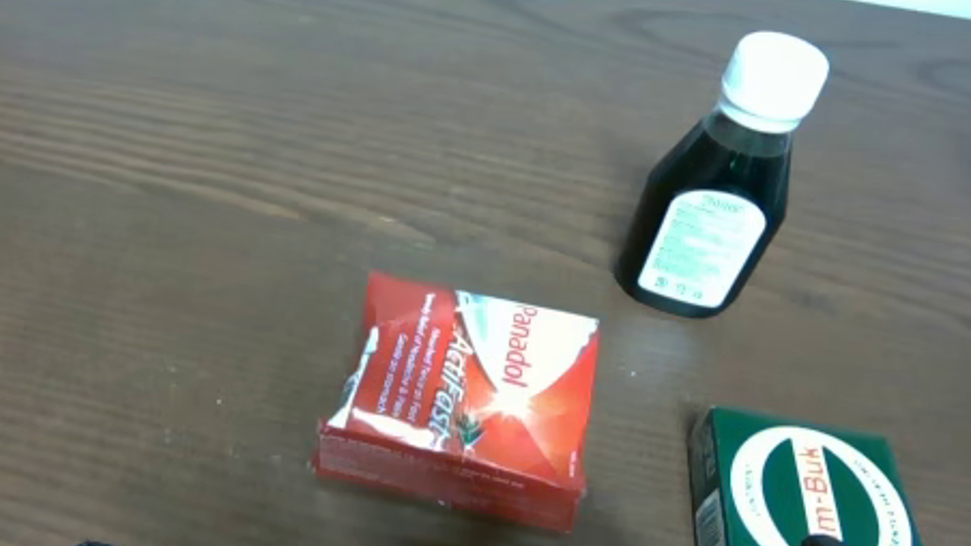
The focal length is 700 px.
distance from camera to the white cap (mm) = 226
breadth of the white cap (mm) = 30
the red box at (458, 426)_width (mm) = 76
camera-to-barcode at (709, 542) distance (mm) = 220
